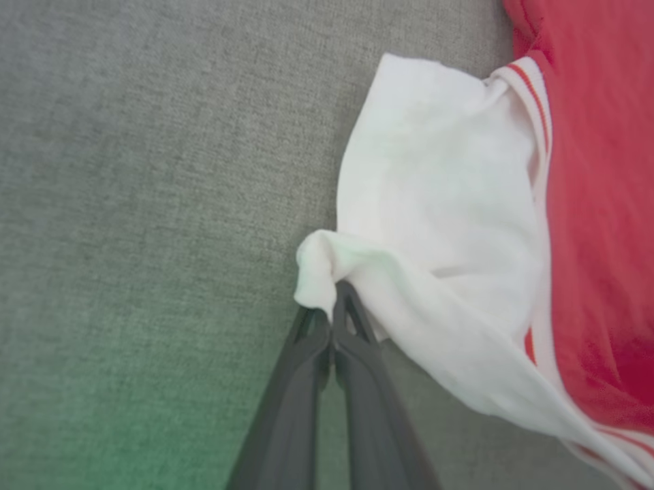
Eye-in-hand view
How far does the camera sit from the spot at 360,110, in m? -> It's about 0.110 meters away.
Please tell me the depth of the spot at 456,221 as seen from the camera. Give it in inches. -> I'd say 3.9 inches.
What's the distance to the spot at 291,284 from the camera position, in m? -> Estimated at 0.098 meters.
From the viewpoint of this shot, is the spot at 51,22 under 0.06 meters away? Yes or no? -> No
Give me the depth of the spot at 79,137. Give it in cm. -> It's roughly 8.7 centimeters from the lens.
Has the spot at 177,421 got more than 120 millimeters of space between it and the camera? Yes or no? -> No
